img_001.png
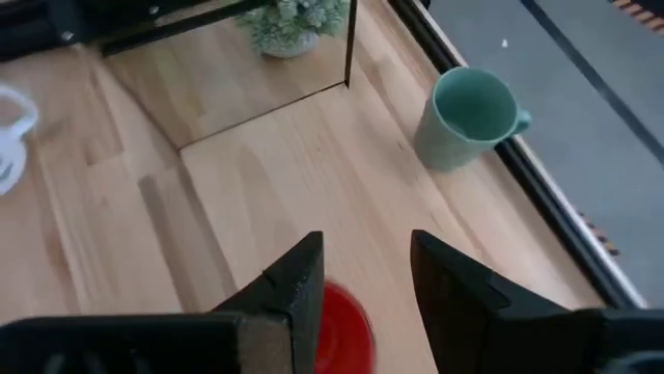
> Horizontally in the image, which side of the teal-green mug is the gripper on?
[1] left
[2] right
1
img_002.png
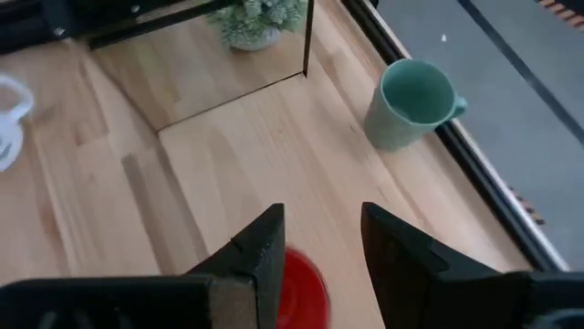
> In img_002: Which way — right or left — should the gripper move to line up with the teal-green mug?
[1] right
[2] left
1
